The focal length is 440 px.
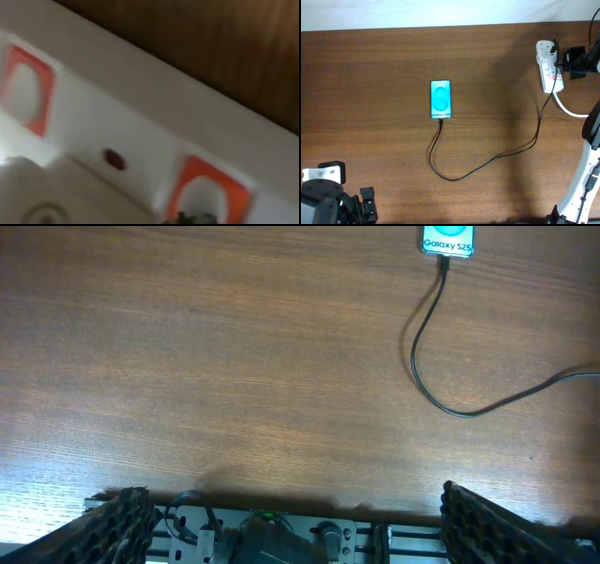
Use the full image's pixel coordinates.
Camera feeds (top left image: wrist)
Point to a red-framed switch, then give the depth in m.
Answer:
(208,194), 0.095 m

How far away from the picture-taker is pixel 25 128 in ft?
0.406

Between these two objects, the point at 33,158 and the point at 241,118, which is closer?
the point at 241,118

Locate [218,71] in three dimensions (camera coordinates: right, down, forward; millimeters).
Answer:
(16, -10, 101)

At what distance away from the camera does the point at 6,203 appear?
0.099 m

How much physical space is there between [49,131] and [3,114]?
1.9 centimetres

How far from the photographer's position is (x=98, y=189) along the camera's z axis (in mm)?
109

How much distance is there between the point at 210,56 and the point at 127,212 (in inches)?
1.61

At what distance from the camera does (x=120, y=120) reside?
101 mm

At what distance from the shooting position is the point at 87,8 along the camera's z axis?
117mm

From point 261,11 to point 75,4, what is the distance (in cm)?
5.6

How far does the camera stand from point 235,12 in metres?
0.088

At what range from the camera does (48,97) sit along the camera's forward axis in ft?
0.370

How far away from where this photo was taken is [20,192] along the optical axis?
0.331 ft

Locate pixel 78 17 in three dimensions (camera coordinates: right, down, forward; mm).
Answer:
(-19, -25, 118)

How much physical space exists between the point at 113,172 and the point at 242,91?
3.6 centimetres
